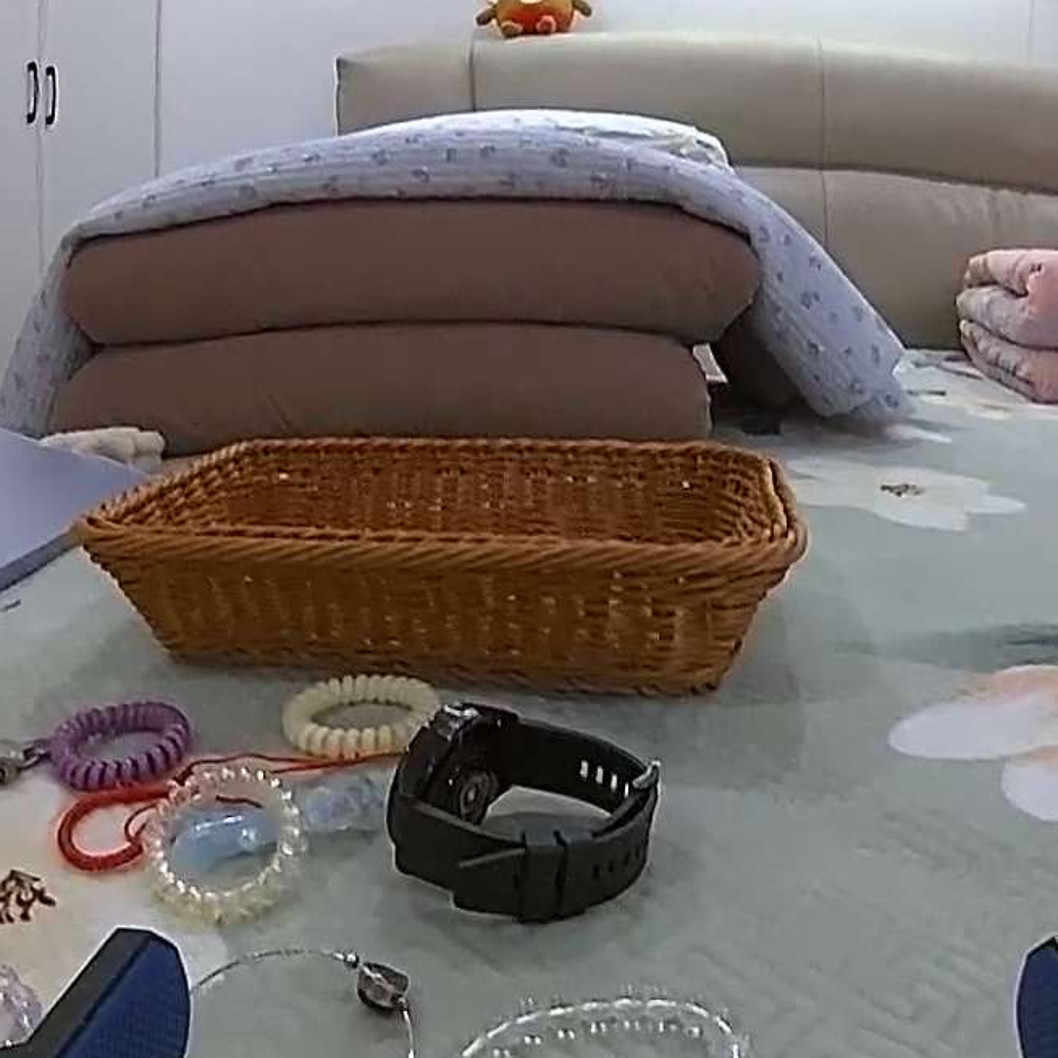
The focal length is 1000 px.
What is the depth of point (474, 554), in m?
0.327
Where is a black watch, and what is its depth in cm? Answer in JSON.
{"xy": [475, 750], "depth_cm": 27.0}
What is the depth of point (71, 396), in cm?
81.7
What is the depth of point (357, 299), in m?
0.792
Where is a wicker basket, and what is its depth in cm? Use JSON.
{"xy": [457, 561], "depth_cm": 32.8}
